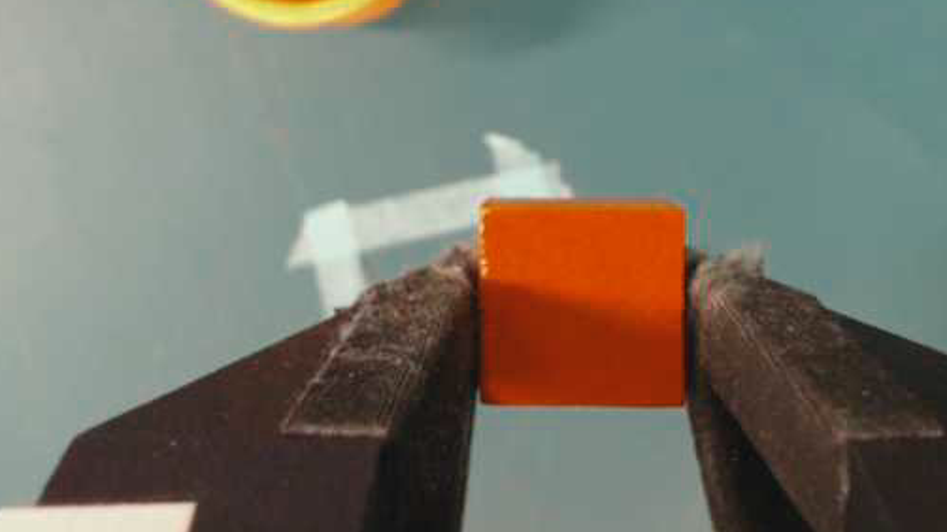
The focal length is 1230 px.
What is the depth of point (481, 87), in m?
0.276
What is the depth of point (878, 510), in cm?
7.9
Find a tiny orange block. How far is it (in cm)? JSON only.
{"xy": [581, 278], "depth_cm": 13.4}
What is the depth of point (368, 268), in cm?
28.0
